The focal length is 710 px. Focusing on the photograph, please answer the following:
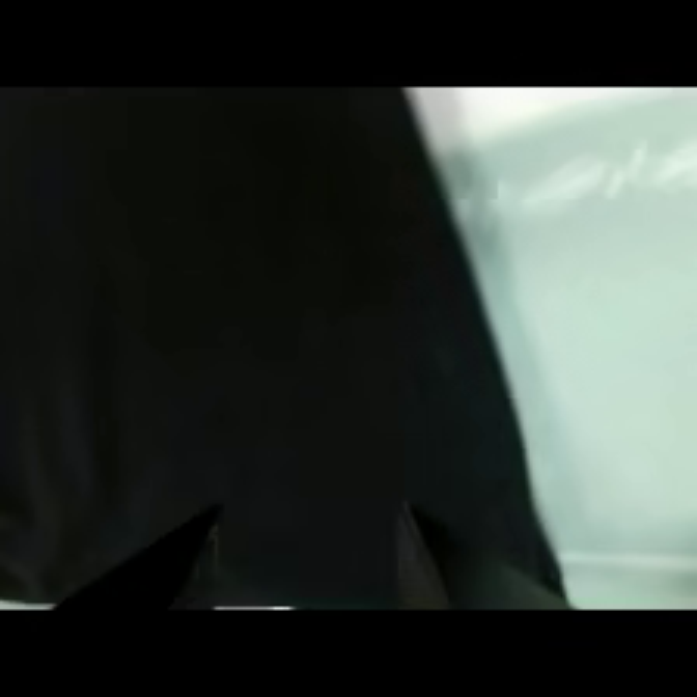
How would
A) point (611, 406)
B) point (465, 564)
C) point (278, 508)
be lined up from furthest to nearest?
1. point (278, 508)
2. point (611, 406)
3. point (465, 564)

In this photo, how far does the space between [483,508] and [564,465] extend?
3.4cm

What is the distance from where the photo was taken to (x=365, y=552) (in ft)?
0.923

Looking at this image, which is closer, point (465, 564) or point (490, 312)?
point (465, 564)

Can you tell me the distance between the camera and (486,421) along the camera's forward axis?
23.6cm

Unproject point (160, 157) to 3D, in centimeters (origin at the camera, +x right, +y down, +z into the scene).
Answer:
(-5.3, -8.6, 26.6)

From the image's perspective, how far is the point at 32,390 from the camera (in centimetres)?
33.7

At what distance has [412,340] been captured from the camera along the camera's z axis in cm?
23.9

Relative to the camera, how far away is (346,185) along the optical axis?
232mm

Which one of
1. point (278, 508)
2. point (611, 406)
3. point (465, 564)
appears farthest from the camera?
point (278, 508)

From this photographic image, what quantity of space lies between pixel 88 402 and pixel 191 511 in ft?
0.226

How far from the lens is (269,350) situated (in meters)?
0.270

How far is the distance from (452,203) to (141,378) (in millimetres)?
155

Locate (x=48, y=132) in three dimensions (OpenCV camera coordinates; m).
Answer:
(-0.102, -0.103, 0.288)

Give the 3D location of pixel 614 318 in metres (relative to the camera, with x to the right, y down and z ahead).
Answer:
(0.090, -0.020, 0.206)

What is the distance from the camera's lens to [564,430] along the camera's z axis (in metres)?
0.223

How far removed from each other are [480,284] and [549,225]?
0.026 meters

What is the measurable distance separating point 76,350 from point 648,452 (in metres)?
0.236

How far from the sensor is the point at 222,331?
278mm

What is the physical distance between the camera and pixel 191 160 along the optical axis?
0.260 metres

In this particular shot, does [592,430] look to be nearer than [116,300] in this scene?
Yes

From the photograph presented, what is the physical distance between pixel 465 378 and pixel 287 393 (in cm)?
7.1

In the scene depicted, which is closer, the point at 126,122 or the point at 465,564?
the point at 465,564
